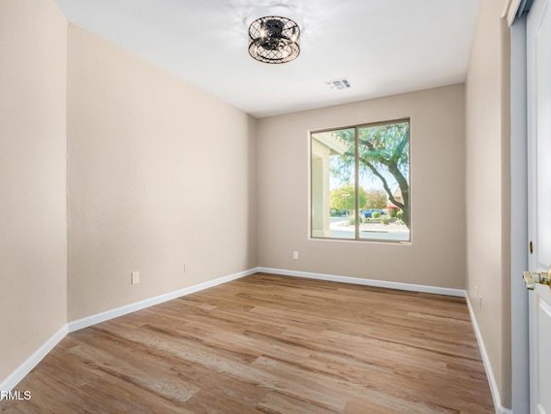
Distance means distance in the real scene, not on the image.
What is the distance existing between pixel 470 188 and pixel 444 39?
4.78ft

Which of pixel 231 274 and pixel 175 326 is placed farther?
pixel 231 274

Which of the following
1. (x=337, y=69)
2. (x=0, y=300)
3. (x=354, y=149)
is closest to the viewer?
(x=0, y=300)

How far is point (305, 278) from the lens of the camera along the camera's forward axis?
4.79m

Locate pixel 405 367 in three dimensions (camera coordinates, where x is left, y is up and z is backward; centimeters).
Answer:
(-89, -111, -211)

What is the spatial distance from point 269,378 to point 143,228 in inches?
83.0

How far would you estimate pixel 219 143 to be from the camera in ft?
14.6

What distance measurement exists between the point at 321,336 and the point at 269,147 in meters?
3.38

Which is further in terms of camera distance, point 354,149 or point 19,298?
point 354,149

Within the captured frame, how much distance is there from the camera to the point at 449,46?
297cm

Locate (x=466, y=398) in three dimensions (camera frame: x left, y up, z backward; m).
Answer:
(-1.10, -1.11, -1.77)

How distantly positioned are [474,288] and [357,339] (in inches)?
45.8

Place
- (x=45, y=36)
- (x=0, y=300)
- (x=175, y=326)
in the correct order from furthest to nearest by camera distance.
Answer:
(x=175, y=326) → (x=45, y=36) → (x=0, y=300)

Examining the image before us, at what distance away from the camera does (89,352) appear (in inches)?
90.4

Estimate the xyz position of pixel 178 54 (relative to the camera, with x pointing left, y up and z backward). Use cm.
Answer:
(100, 157, -313)

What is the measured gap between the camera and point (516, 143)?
1.49 meters

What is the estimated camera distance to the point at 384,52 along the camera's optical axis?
310cm

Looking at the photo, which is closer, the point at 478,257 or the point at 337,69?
the point at 478,257

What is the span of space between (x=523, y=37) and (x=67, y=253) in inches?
134

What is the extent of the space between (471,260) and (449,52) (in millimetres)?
2098

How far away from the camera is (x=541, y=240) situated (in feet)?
4.15

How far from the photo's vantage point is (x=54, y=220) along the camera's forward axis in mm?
2421

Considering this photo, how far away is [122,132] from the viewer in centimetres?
307
